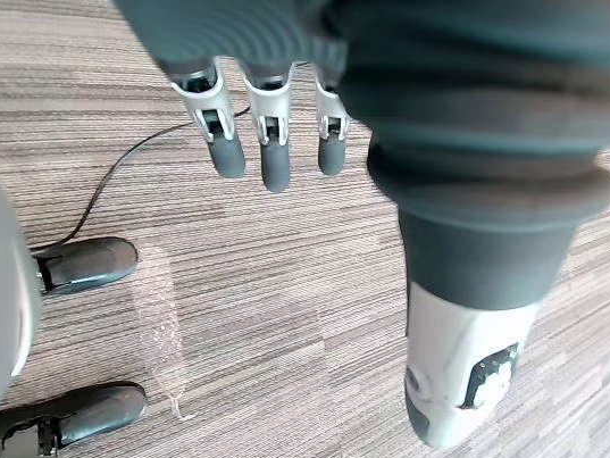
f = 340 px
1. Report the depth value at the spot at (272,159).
16.6cm.
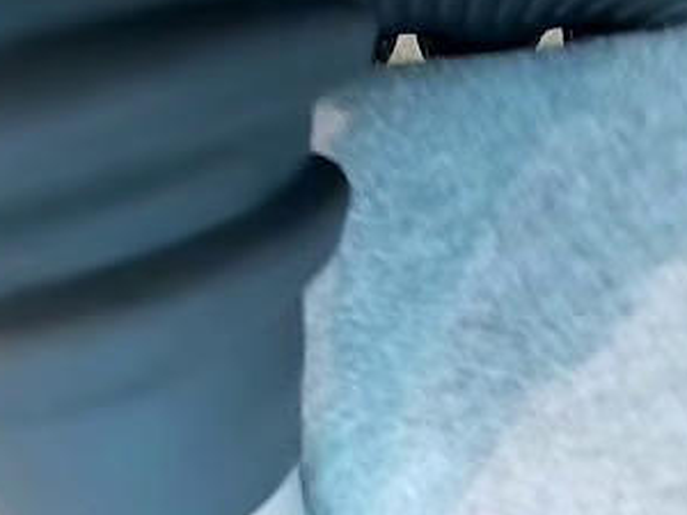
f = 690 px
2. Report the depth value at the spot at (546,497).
8.0cm.
